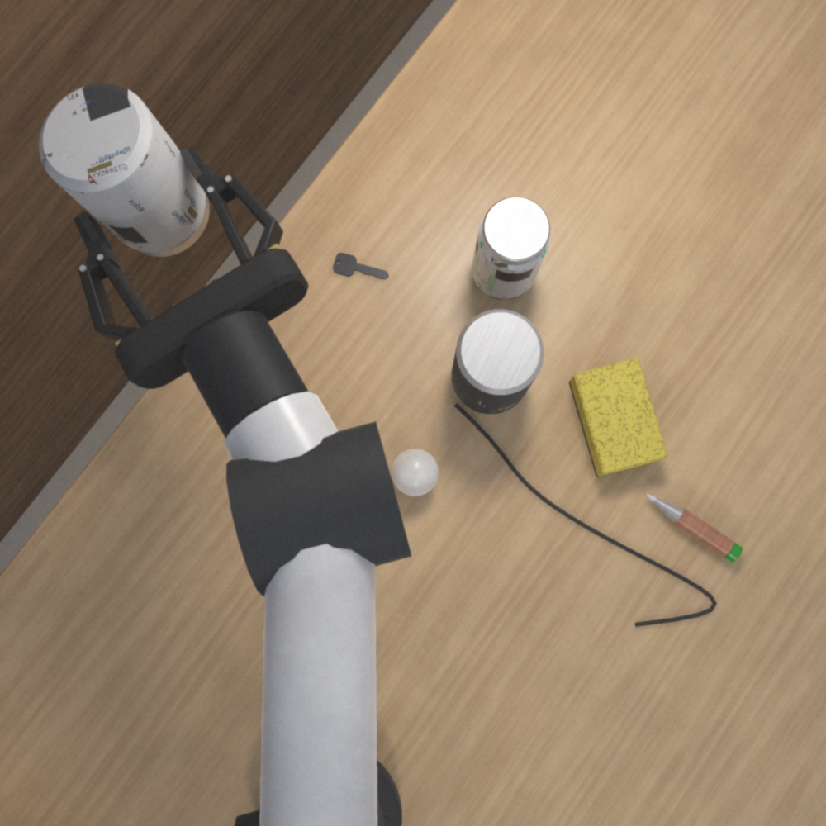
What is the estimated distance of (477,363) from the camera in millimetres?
784

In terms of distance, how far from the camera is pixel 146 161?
63.9 cm

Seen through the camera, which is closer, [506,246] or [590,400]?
[506,246]

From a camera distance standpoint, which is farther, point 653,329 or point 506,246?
point 653,329

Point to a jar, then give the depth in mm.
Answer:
[124,169], 631 mm

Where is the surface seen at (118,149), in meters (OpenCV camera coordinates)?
(-0.198, -0.177, 0.632)

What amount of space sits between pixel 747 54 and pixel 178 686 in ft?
2.71

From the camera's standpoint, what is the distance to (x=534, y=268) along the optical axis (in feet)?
2.70

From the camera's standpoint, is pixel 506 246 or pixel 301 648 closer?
pixel 301 648

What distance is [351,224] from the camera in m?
0.92

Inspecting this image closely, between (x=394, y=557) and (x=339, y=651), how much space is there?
7.3 cm

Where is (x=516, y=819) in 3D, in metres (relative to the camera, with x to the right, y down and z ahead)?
(0.092, 0.360, 0.830)

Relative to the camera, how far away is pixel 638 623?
85.4 centimetres

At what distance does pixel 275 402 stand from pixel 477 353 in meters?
0.23

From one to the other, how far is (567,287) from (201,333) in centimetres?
40.7

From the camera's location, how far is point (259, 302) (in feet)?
2.14

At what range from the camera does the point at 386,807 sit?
0.80 meters

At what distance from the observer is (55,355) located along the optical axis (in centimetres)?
126.5
